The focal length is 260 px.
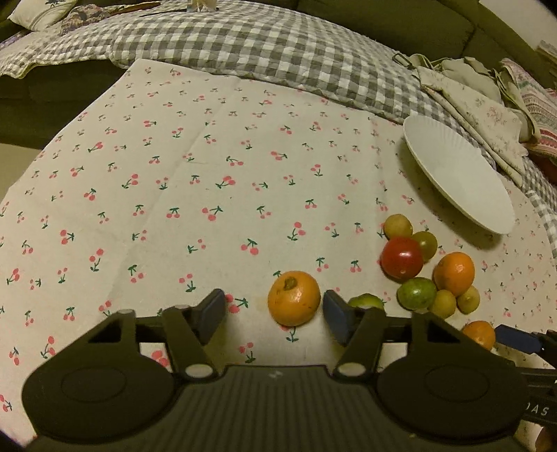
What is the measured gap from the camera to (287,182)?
9.39 inches

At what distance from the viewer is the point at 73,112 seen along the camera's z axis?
37.8cm

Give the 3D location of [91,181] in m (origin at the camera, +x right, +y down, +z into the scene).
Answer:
(-0.172, -0.049, 0.195)

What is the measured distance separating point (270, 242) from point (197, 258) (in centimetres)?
5.7

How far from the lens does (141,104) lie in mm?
268

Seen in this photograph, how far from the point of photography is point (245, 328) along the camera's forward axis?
16.2 centimetres

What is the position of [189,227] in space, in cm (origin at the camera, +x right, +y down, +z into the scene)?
(-6.6, -0.5, 19.4)

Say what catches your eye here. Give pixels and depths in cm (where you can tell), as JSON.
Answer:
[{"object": "orange", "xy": [294, 298], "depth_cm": 15.2}, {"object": "cherry-print cloth", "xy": [194, 194], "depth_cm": 21.1}, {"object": "green fruit", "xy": [365, 300]}]

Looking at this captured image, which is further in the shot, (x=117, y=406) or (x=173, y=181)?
(x=173, y=181)

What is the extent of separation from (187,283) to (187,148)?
0.140 metres

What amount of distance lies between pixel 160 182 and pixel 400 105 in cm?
36.2

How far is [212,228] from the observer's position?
0.648 ft

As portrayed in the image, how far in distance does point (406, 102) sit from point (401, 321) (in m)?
0.388

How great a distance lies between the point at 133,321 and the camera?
81 millimetres

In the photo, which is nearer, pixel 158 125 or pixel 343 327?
pixel 343 327

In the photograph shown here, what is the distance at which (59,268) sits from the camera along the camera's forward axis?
149 mm

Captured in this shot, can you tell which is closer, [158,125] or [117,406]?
[117,406]

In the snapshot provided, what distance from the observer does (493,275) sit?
0.763ft
